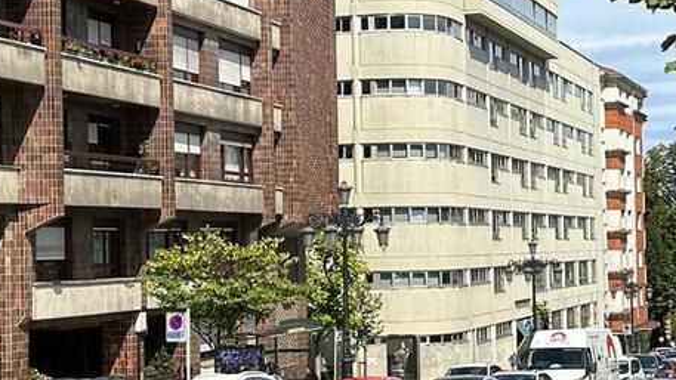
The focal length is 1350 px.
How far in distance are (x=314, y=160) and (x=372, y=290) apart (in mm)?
7349

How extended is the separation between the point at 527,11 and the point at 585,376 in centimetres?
4183

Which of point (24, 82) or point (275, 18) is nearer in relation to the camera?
point (24, 82)

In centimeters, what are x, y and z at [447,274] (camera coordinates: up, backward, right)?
(-394, -6303, 511)

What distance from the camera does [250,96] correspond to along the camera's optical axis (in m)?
45.2

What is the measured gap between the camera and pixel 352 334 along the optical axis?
51186 millimetres

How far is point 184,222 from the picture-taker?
42813 mm

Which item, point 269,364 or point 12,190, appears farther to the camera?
point 269,364

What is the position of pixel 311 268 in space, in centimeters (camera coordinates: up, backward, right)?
(-287, -4968, -97)

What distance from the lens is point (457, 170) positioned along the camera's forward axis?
64.4 m

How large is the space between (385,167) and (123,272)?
2514 cm

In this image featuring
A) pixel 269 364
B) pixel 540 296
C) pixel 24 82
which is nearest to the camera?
pixel 24 82

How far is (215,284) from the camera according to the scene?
37485 millimetres

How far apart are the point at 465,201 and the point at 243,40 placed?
73.8ft

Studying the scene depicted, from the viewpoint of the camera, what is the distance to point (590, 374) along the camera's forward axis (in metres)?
38.2

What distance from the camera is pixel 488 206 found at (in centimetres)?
6912

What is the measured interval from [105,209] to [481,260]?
106ft

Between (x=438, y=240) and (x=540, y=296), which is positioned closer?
(x=438, y=240)

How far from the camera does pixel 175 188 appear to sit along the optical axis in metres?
40.3

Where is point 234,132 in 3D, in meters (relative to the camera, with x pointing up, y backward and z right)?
(1.91, -45.16, -3.43)

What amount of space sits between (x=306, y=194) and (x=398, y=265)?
13.0m

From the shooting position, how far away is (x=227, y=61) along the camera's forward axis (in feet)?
146

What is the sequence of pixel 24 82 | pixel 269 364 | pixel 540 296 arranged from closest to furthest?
pixel 24 82, pixel 269 364, pixel 540 296
